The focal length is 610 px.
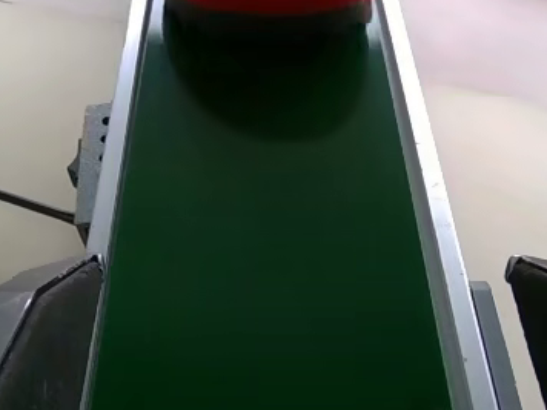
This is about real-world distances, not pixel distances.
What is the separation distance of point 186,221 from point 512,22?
262 mm

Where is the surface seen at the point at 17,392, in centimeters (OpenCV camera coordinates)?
(-2.8, 2.1, 6.5)

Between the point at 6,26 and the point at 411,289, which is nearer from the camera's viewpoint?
the point at 411,289

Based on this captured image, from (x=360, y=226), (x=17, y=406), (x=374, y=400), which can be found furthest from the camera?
(x=360, y=226)

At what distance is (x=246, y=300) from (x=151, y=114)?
0.061 m

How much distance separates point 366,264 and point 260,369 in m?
0.034

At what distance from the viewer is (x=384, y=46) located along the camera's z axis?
19.1 centimetres

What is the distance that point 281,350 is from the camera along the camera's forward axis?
0.121 m

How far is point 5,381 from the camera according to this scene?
0.205 ft

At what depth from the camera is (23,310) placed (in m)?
0.072

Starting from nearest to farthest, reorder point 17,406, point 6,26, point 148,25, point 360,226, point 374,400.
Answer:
point 17,406 < point 374,400 < point 360,226 < point 148,25 < point 6,26

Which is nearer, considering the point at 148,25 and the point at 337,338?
the point at 337,338

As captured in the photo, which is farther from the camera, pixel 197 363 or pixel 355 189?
pixel 355 189

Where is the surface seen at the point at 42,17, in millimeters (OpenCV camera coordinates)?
(-121, -98, 322)

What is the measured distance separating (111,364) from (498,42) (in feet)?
0.908

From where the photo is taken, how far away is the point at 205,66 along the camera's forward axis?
0.167m

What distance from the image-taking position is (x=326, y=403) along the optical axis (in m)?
0.115

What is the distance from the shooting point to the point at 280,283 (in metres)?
0.131

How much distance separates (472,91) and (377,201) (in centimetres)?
17.5

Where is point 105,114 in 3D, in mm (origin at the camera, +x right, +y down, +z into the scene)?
(-56, -30, 203)

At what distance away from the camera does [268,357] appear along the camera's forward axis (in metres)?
0.121

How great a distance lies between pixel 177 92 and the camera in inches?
6.48

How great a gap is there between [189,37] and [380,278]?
0.088 meters
